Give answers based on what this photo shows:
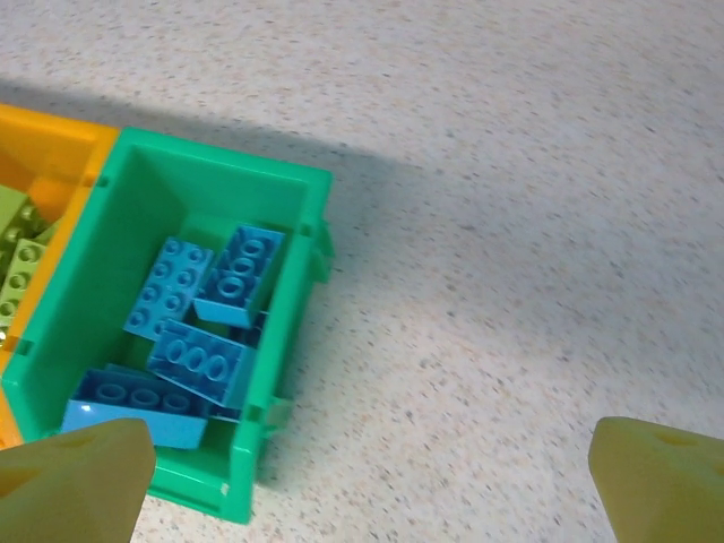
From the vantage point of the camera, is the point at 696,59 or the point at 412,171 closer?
the point at 412,171

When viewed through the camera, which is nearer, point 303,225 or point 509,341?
point 303,225

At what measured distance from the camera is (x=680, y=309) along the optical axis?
280 millimetres

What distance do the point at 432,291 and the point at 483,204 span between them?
0.238 ft

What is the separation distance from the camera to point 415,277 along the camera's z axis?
29.1cm

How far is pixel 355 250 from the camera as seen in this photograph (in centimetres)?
29.8

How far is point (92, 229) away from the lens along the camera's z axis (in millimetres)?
222

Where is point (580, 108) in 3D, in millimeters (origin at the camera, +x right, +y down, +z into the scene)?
(162, -125, 327)

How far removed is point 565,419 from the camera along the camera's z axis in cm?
26.2

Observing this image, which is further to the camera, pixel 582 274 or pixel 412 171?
pixel 412 171

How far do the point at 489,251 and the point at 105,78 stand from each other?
1.066 feet

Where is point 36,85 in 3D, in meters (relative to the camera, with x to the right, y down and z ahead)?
(-0.259, -0.151, 0.347)

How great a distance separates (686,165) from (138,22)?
0.44 m

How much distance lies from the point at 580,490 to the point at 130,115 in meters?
0.40

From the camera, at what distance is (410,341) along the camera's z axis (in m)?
0.28

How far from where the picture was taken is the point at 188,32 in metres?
0.36

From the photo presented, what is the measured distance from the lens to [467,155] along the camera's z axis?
318 mm
